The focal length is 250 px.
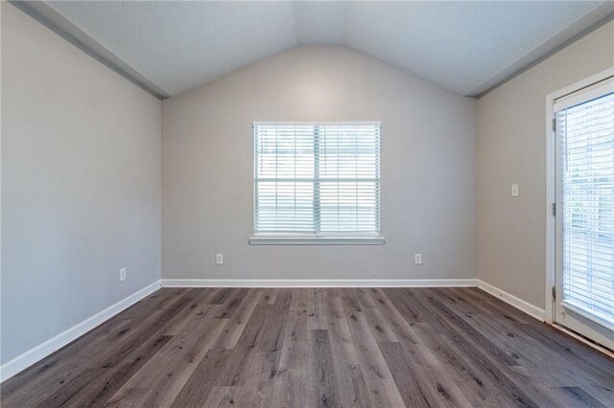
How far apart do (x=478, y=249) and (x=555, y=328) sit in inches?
43.9

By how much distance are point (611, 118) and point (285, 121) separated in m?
2.83

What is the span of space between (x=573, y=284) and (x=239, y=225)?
3.26 m

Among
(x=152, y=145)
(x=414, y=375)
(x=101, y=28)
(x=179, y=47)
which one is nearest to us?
(x=414, y=375)

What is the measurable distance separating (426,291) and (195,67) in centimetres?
372

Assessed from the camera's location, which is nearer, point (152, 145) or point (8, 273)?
point (8, 273)

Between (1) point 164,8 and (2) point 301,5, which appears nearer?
(1) point 164,8

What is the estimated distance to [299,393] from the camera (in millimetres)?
1438

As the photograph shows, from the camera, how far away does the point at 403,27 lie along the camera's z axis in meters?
2.47

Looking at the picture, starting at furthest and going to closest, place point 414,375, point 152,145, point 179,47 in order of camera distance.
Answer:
point 152,145
point 179,47
point 414,375

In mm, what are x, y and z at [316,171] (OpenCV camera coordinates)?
(116, -408, 3184)

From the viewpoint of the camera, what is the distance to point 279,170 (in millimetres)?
3182

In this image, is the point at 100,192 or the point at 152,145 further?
the point at 152,145

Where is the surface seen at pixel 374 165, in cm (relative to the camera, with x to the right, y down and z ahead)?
(86, -49, 318)

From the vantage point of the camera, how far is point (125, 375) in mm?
1592

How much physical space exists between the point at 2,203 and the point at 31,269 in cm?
48

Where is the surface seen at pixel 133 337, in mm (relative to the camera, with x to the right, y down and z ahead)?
(-1412, 1091, 2045)

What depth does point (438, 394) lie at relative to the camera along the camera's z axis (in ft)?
4.68

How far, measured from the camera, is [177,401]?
1.38m

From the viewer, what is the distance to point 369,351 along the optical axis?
183 cm

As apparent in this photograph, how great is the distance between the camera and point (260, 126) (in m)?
3.17

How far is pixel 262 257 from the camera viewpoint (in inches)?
125

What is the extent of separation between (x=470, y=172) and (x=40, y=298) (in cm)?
432
